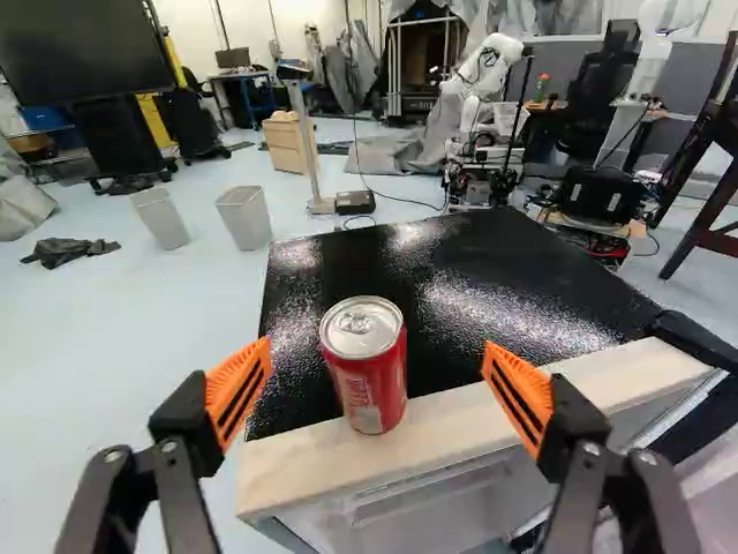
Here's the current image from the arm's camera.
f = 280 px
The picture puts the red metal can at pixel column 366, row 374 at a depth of 0.17 metres.
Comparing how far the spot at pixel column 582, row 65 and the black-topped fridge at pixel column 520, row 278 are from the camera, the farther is the spot at pixel column 582, row 65.
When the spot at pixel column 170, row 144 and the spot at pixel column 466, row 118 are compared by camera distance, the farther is the spot at pixel column 170, row 144.
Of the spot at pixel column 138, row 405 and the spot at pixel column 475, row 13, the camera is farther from the spot at pixel column 475, row 13.
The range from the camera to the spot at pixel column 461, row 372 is 0.27 metres.
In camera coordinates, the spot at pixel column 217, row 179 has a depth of 3.41 metres.
